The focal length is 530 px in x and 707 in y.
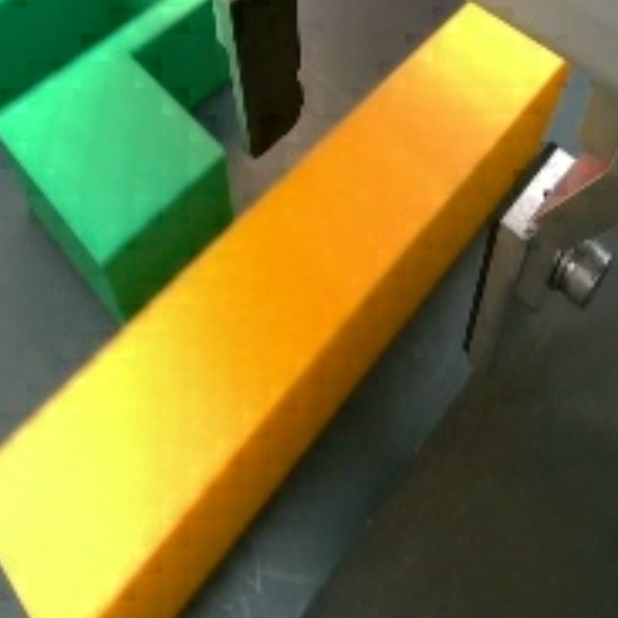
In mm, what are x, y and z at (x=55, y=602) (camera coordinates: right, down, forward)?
(-49, 43, 103)

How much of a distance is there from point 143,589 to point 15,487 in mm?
31

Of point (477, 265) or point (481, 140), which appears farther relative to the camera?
point (477, 265)

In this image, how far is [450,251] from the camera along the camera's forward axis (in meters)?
0.172

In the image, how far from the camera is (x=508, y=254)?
10.2 centimetres

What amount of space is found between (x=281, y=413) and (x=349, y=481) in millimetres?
36

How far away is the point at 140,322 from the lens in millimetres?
130

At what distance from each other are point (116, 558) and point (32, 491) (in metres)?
0.022

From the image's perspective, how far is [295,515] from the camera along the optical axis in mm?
146

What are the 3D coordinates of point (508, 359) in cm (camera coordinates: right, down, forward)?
(5.7, 1.1, 14.7)

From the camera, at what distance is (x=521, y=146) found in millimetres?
180

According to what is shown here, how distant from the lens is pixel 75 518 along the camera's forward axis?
110 mm

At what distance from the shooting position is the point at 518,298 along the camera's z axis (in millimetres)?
109

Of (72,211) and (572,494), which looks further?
(72,211)

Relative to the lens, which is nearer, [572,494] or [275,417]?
[572,494]

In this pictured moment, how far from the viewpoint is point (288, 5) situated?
15.0 centimetres

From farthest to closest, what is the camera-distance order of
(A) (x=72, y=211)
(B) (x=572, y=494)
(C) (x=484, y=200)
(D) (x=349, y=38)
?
(D) (x=349, y=38)
(C) (x=484, y=200)
(A) (x=72, y=211)
(B) (x=572, y=494)

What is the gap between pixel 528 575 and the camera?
95mm

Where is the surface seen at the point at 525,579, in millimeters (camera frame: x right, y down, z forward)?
(41, 38, 95)

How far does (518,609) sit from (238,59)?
0.121m

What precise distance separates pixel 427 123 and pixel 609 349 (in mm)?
71

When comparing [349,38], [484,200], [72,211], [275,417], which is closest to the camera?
[275,417]

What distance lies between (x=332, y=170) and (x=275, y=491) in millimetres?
70
